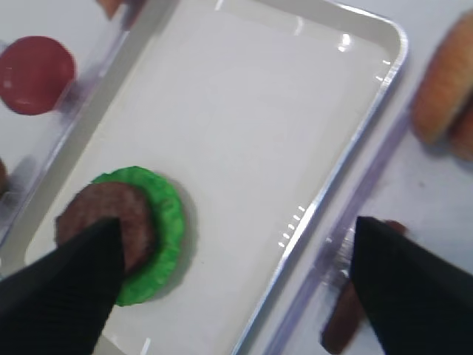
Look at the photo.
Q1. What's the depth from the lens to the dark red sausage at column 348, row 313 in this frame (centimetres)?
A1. ~19.6 cm.

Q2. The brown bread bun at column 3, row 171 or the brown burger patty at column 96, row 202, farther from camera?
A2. The brown bread bun.

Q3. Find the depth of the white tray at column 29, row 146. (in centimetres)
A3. ~40.8 cm.

